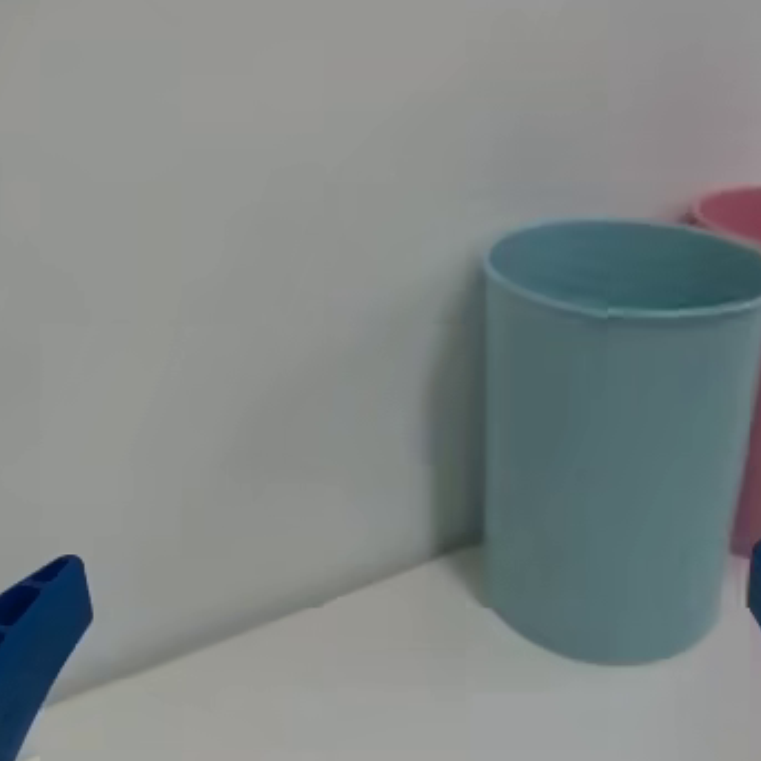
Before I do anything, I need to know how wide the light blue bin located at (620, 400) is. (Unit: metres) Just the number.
0.144
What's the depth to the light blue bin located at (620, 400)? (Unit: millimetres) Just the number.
437
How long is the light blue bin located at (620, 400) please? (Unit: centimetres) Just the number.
26.6
